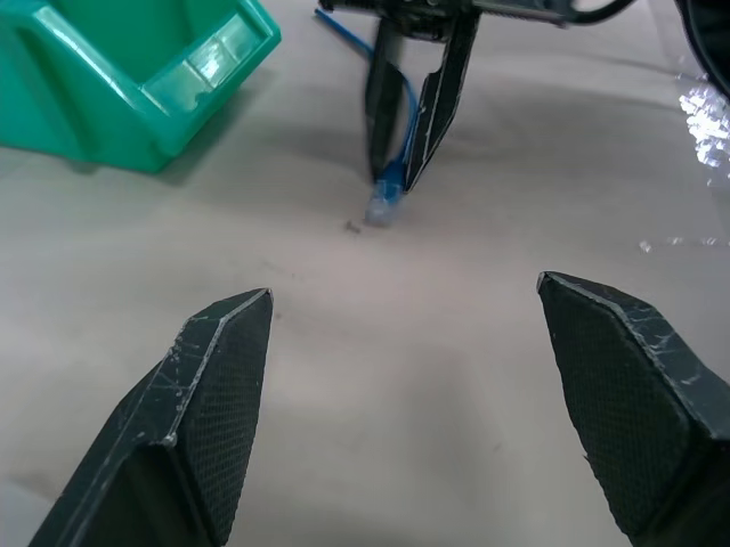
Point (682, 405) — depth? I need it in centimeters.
5.8

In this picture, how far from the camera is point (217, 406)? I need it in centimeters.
6.8

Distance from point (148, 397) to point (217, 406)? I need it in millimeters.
10

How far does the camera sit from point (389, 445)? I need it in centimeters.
12.2

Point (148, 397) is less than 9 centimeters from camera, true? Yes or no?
Yes.

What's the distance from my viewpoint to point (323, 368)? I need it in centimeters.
14.0

